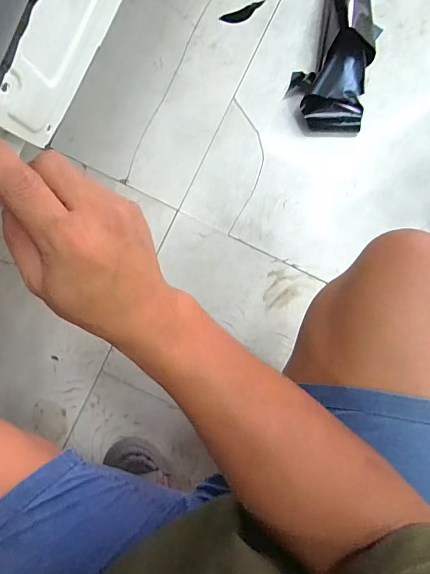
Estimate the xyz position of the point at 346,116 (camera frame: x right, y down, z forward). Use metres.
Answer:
(0.217, -0.282, 0.660)

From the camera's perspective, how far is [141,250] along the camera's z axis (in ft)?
0.784

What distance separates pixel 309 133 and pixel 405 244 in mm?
412

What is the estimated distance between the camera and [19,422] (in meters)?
0.740

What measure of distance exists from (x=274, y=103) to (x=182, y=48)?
0.194m

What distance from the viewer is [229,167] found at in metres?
0.705

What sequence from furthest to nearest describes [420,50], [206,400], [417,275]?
[420,50] > [417,275] > [206,400]

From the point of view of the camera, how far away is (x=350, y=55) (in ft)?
2.158

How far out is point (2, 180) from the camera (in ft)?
0.626

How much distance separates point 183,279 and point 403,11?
1.954 ft

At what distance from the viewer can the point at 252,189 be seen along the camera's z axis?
0.701 m

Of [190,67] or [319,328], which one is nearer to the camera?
[319,328]

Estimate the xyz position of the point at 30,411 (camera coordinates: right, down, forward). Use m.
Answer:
(-0.352, 0.236, 0.738)

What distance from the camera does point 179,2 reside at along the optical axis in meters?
0.709

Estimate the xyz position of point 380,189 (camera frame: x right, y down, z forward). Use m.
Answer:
(0.294, -0.172, 0.707)

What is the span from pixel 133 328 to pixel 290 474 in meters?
0.139

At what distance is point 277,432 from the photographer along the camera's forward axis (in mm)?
257

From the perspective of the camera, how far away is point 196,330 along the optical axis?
0.869ft

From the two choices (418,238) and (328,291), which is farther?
(328,291)

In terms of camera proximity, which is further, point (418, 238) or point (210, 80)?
point (210, 80)

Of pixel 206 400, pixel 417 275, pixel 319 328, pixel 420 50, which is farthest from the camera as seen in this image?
pixel 420 50

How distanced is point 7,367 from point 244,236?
50.8cm

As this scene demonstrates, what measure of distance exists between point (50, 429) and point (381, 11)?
95.8cm
